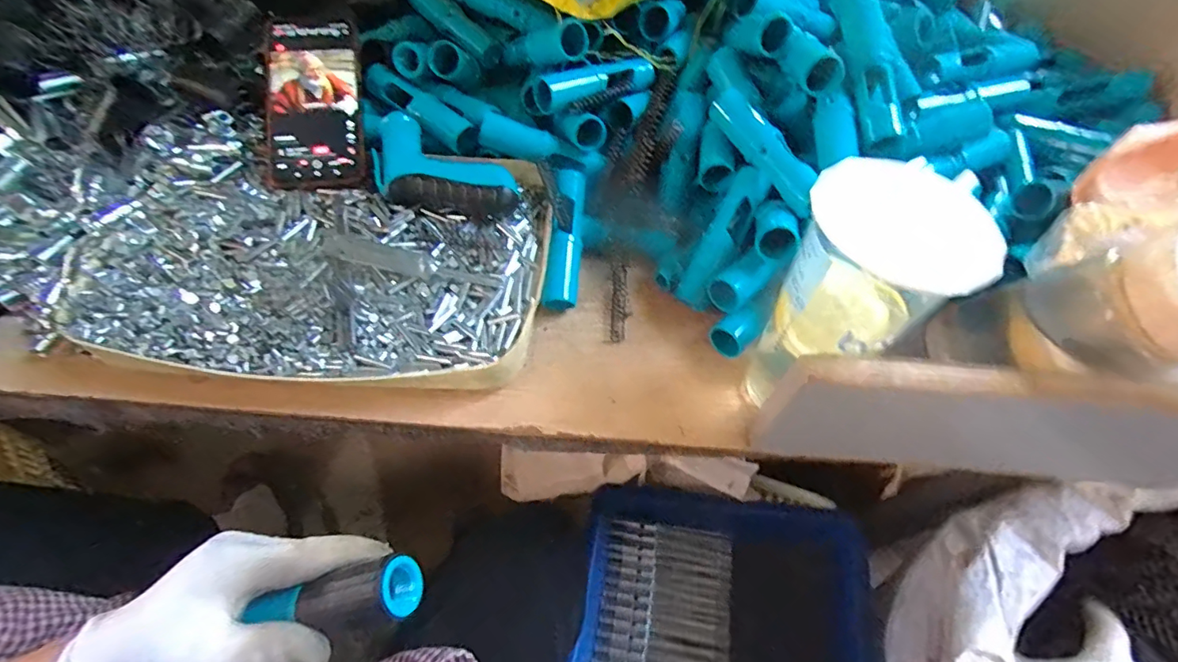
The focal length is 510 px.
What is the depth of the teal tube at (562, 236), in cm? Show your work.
Edges: (564, 169), (561, 311)
Actual size parallel to the image plane ≈ 12.2 cm
Size in pixels = √((564 − 561)² + (311 − 169)²) = 142 px
Depth = focal length × actual size / size in pixels = 510 × 12.2 / 142 = 43.8 cm
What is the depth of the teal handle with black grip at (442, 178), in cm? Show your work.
Edges: (377, 129), (517, 206)
Actual size parallel to the image plane ≈ 13.6 cm
Size in pixels = √((517 − 377)² + (206 − 129)²) = 160 px
Depth = focal length × actual size / size in pixels = 510 × 13.6 / 160 = 43.4 cm
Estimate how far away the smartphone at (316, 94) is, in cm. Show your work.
Edges: (305, 19), (319, 189)
Actual size parallel to the image plane ≈ 15.3 cm
Size in pixels = √((319 − 305)² + (189 − 19)²) = 171 px
Depth = focal length × actual size / size in pixels = 510 × 15.3 / 171 = 45.6 cm
